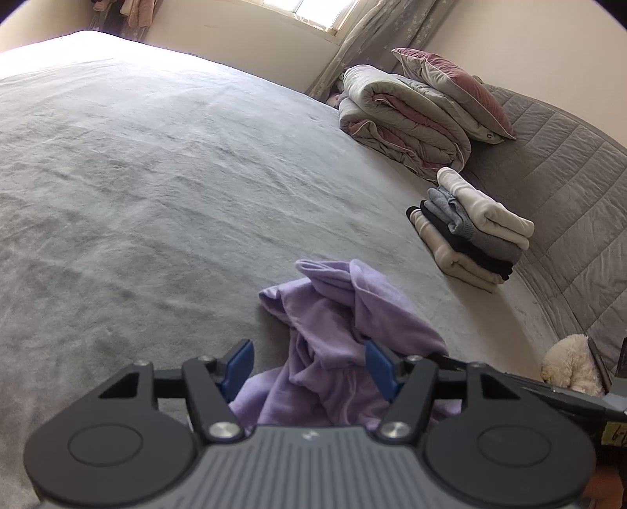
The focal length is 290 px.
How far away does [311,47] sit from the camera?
1.818 metres

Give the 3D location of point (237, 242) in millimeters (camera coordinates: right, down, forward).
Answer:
(-68, -31, 270)

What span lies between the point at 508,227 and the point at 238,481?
569 millimetres

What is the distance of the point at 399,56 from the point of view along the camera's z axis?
111.0 centimetres

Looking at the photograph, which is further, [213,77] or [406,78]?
[406,78]

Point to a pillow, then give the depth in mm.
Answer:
(454,90), 791 mm

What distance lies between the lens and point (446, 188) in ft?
1.653

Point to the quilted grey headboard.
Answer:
(568,188)

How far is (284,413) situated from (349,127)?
0.987m

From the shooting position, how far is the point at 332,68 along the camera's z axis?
1839 millimetres

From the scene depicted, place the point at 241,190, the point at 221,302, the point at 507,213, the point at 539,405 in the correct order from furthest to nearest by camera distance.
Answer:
the point at 507,213
the point at 241,190
the point at 221,302
the point at 539,405

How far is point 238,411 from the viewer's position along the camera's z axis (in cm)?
15.2

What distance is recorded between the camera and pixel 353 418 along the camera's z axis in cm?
16.8

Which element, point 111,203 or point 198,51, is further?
point 198,51

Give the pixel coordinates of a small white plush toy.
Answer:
[572,364]

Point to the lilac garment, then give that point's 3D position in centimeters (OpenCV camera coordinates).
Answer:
(336, 333), at (1.8, 3.7, 18.6)

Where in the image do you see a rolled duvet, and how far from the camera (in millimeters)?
(399, 117), 875 millimeters

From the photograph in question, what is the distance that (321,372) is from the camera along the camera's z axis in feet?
0.574

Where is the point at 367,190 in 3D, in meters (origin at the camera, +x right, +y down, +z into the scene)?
(0.115, -0.170, 0.558)

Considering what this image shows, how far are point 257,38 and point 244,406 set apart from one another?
251.8 cm

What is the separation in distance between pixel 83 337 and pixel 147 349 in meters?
0.044

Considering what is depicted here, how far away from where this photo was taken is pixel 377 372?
4.83 inches
